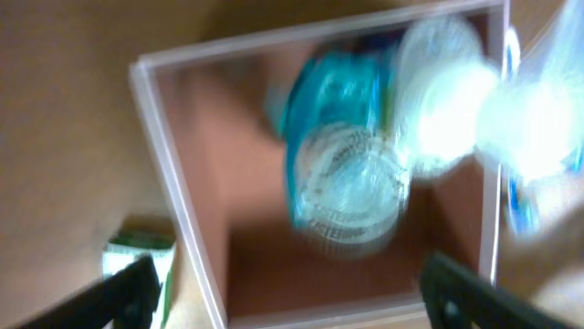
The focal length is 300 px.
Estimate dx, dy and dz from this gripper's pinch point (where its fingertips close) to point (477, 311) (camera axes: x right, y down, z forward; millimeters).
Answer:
(44, 0, -28)

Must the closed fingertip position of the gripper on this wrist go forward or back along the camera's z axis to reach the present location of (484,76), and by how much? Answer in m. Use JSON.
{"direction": "forward", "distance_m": 0.027}

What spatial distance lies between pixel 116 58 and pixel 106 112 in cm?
4.5

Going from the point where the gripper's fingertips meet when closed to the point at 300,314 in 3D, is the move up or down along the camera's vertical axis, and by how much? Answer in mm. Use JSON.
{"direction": "down", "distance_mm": 79}

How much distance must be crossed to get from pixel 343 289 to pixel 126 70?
0.248 m

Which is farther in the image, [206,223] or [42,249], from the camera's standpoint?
[42,249]

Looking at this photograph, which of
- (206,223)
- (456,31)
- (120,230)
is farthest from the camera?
(120,230)

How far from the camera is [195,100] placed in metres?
0.241

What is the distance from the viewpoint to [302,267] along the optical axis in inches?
11.03

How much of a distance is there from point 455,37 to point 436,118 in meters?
0.046

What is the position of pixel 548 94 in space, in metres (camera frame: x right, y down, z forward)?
(0.071, -0.020, 0.082)

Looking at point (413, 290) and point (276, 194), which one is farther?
point (276, 194)

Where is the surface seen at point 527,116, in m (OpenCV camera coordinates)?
(0.068, -0.014, 0.084)

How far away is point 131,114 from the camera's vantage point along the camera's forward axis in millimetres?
243

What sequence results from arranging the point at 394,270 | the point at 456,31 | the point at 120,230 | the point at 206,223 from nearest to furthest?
the point at 456,31
the point at 206,223
the point at 394,270
the point at 120,230

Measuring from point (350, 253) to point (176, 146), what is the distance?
0.189 metres

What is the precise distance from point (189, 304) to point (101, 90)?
8.63 inches

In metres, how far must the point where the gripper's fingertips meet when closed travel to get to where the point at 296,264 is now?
0.201

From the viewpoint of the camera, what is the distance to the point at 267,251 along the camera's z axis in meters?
0.285

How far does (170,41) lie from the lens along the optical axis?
0.228 m

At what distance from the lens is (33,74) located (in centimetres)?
23.2

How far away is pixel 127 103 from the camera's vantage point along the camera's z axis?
0.241 m

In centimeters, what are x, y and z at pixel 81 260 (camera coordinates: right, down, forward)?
(-20.5, 9.1, 28.3)

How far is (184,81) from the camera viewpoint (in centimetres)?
23.7

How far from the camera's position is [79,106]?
240 millimetres

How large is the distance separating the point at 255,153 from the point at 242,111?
3.7 centimetres

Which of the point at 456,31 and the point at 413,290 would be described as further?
the point at 413,290
